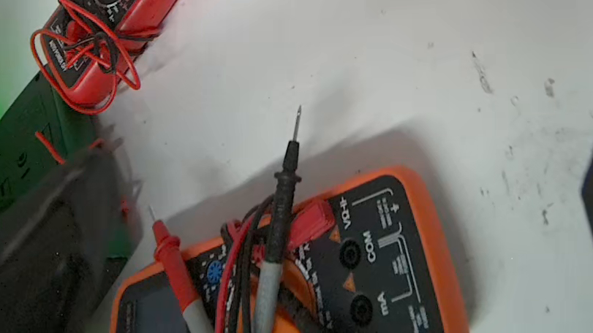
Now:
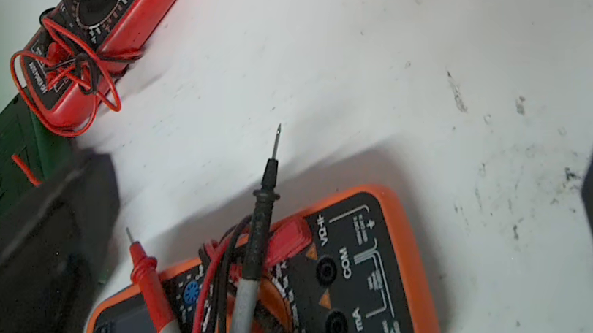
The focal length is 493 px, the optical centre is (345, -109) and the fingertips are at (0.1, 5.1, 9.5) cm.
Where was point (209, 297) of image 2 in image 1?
[232, 277]
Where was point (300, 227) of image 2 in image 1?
[323, 209]
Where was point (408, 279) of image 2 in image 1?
[433, 263]
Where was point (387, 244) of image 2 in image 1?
[411, 228]
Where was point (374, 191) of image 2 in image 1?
[397, 174]
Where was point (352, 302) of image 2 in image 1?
[376, 286]
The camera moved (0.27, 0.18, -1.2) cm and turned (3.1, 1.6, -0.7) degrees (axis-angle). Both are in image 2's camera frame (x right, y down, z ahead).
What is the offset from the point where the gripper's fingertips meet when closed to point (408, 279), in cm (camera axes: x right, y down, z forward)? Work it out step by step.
Match in image 1: (433, 263)
Lens distortion: small
Corrected for the turn = (433, 263) rotated by (-3.1, -1.6, 0.7) degrees = (418, 306)
Disparity in y = 306 − 279 = 27 px
Pixels from centre = 306 − (-109) = 415 px
Depth = (focal length × move down − pixels from centre × move ahead) ÷ disparity = (493 × 0.18 − 415 × (-1.2)) ÷ 27 = (88.74 − (-498)) ÷ 27 = 586.74 ÷ 27 = 21.7 cm
Right of the camera ≈ 2.8 cm
Down from the camera ≈ 16.0 cm
From the fingertips = (right, down, depth) − fingertips = (2.8, 16.0, 21.7) − (0.1, 5.1, 9.5) = (2.7, 10.9, 12.2) cm
Between the fingers? no
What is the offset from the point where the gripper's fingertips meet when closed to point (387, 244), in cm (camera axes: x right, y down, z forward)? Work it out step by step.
Match in image 1: (411, 228)
Lens distortion: small
Corrected for the turn = (411, 228) rotated by (-3.1, -1.6, 0.7) degrees = (395, 268)
Disparity in y = 268 − 244 = 24 px
Pixels from centre = 268 − (-109) = 377 px
Depth = (focal length × move down − pixels from centre × move ahead) ÷ disparity = (493 × 0.18 − 377 × (-1.2)) ÷ 24 = (88.74 − (-452.4)) ÷ 24 = 541.14 ÷ 24 = 22.5 cm
Right of the camera ≈ 1.9 cm
Down from the camera ≈ 15.1 cm
From the fingertips = (right, down, depth) − fingertips = (1.9, 15.1, 22.5) − (0.1, 5.1, 9.5) = (1.8, 10.0, 13.0) cm
Between the fingers? no
